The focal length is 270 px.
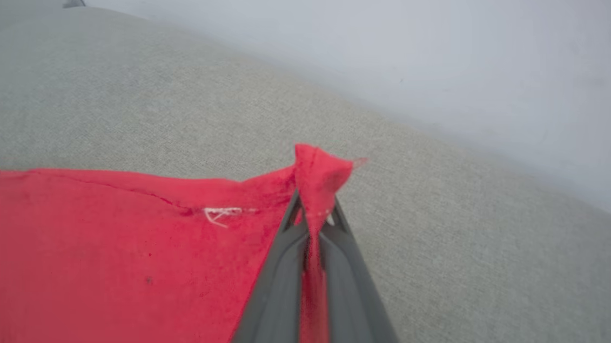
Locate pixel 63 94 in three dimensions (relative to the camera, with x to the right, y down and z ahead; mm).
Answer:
(-306, -98, 328)

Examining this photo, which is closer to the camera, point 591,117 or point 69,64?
point 591,117

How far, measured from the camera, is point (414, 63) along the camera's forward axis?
1.367ft

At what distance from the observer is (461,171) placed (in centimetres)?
29.1

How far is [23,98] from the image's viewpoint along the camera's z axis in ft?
1.06

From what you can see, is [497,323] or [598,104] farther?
[598,104]

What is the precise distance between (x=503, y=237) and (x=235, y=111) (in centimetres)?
31.5

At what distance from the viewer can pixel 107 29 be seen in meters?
0.45

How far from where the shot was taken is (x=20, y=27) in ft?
1.51

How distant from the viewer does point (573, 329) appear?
195 millimetres

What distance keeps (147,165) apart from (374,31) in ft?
1.23

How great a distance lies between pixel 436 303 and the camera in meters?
0.20

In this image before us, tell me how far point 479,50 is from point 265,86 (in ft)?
0.99

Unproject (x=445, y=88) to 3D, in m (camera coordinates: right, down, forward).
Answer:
(0.224, -0.134, 0.416)

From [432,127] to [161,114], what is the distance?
0.43 m

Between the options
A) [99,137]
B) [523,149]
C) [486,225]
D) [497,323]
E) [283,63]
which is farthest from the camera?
[283,63]

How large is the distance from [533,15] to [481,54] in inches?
2.73

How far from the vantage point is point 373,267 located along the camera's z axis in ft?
0.70

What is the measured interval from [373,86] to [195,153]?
1.126 ft

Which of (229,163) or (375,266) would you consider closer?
(375,266)

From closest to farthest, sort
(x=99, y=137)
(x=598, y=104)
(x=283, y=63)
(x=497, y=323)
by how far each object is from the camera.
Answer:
(x=497, y=323), (x=99, y=137), (x=598, y=104), (x=283, y=63)

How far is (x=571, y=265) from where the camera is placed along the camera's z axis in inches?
9.02

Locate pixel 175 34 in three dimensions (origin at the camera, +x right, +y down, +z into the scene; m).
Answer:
(-0.225, -0.238, 0.456)
